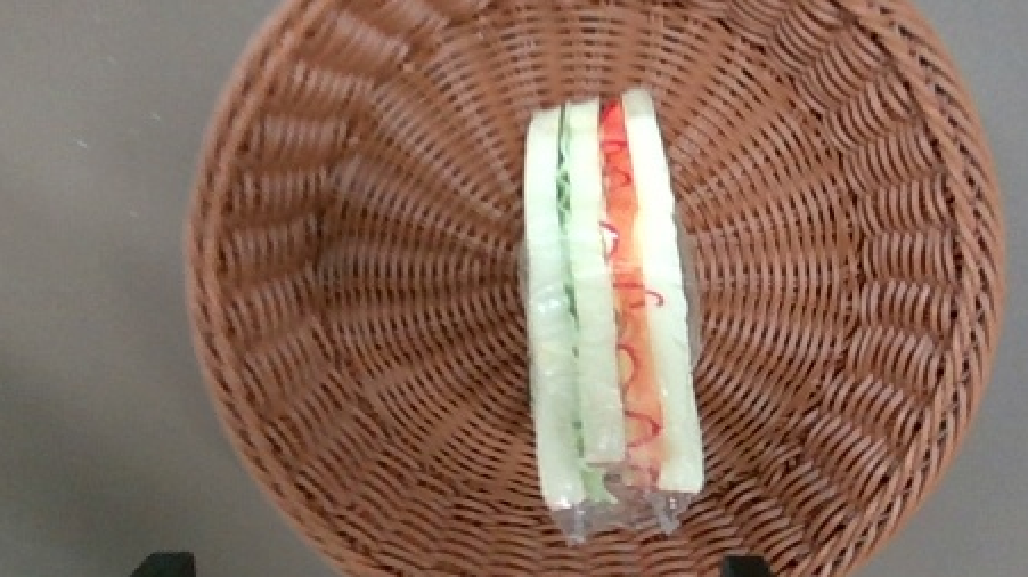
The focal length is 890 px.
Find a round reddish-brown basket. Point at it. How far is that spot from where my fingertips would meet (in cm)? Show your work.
Where the fingertips would meet: at (464, 569), depth ≈ 16.3 cm
Round reddish-brown basket: at (365, 297), depth ≈ 36.9 cm
Forward = object depth - fingertip depth = 36.9 - 16.3 = 20.6 cm
Right of the fingertips ≈ -5.6 cm
Down from the fingertips ≈ -4.7 cm
Total distance = √(forward² + right² + down²) = √(20.6² + (-5.6)² + (-4.7)²) = 21.9 cm
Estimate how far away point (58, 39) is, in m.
0.371
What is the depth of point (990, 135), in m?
0.348
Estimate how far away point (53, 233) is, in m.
0.388
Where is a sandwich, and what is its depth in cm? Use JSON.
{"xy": [614, 311], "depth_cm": 27.6}
